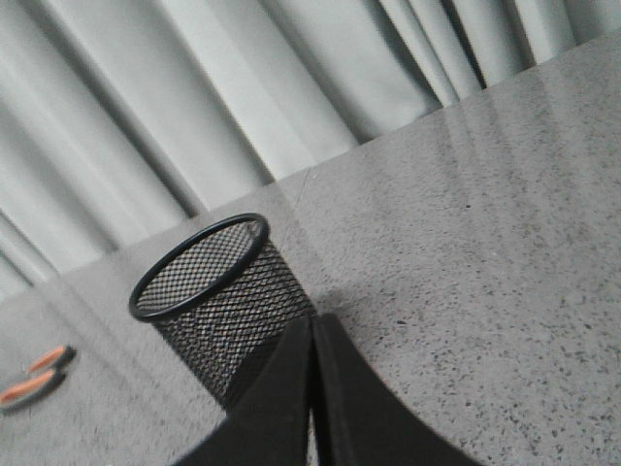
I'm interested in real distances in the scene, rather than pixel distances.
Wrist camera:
Measure how far point column 52, row 346 and point column 344, row 222 are from each other. Best guess: 0.361 metres.
Measure how far point column 427, row 58 and point column 188, row 439 are from each other. Best guess: 0.473 metres.
Measure how far point column 44, row 58 and point column 19, row 182 are from each other. Best guess: 0.210 metres.
Depth reading at point column 344, row 222? Close to 0.438 metres.
camera to point column 19, row 182 distance pls The depth is 0.736 metres.
Need to know the nearer one: point column 523, row 270 or point column 52, row 346. Going with point column 523, row 270.
Can you tell me which is farther away, point column 427, row 58 or point column 188, row 439? I think point column 427, row 58.
Point column 44, row 58 — depth? The depth is 0.630 metres.
